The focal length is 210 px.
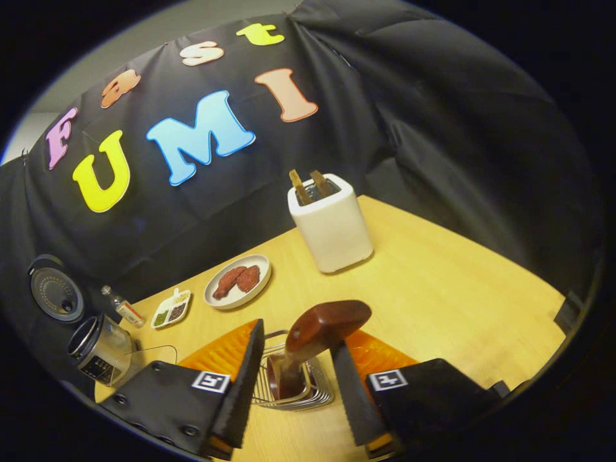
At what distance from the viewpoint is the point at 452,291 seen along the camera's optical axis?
0.794 feet

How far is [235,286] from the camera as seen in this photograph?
485 millimetres

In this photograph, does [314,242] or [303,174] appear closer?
[314,242]

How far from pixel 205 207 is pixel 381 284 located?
0.664 m

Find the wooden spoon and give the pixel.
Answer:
[310, 338]

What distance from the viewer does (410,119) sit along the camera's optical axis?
23.16 inches

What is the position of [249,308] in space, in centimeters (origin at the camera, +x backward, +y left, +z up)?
(-39.3, 12.1, -18.7)

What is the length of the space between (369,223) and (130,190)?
2.815 feet

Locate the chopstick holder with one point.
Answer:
(294, 385)

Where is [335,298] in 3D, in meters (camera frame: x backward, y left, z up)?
(-0.338, -0.050, -0.133)

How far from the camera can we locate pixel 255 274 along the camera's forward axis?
472 mm

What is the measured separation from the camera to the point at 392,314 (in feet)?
0.856

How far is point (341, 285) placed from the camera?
0.365 m

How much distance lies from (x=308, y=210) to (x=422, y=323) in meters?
0.261

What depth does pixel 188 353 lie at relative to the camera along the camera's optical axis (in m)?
0.306

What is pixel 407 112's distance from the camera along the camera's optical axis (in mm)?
580

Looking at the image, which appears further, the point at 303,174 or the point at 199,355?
the point at 303,174

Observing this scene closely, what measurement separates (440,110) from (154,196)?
1078 millimetres

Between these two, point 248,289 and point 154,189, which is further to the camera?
point 154,189
